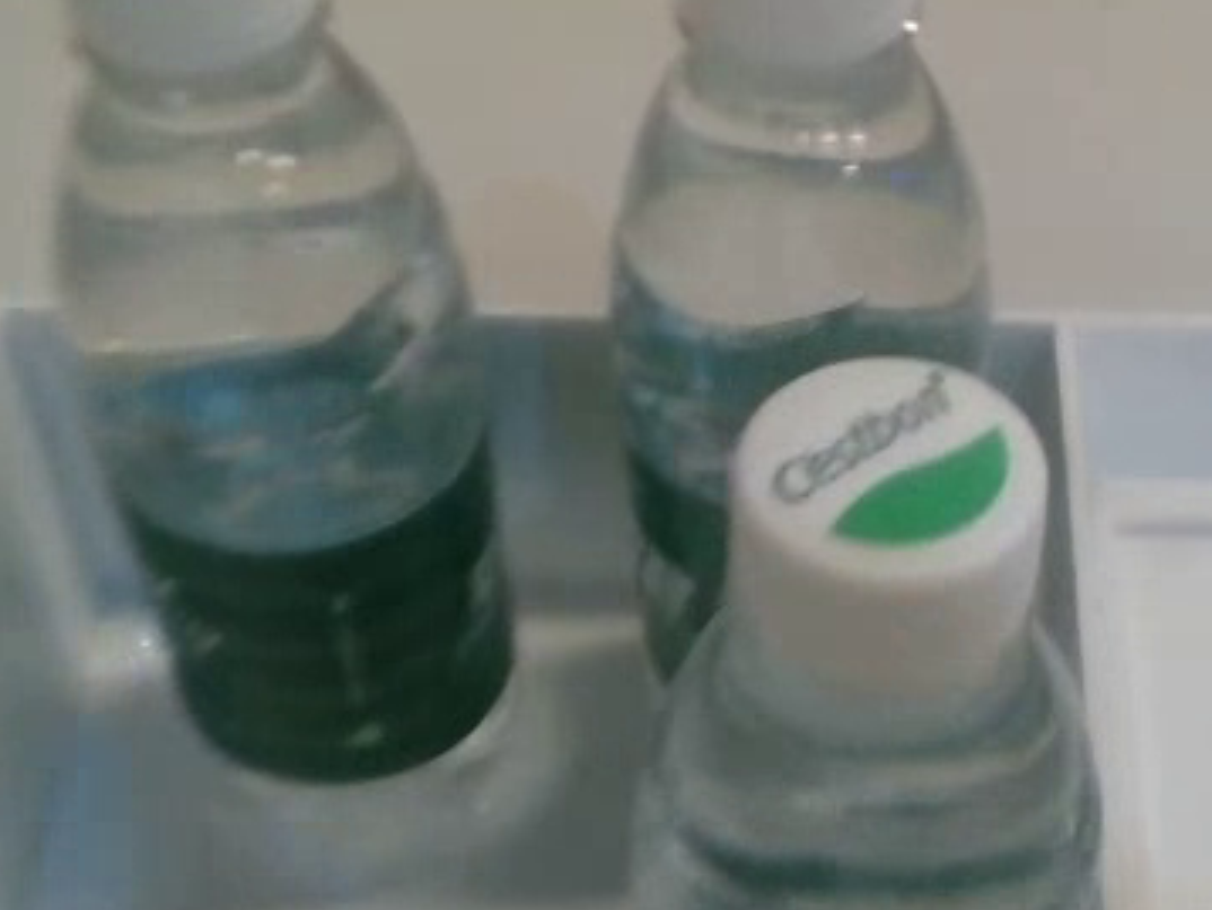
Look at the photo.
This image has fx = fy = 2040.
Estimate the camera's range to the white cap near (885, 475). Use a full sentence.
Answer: The camera depth at the white cap near (885, 475) is 20.0 centimeters.
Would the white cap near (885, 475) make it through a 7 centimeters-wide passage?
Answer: Yep.
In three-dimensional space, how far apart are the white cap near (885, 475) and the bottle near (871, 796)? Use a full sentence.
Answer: The vector from the white cap near (885, 475) to the bottle near (871, 796) has a length of 4.0 centimeters.
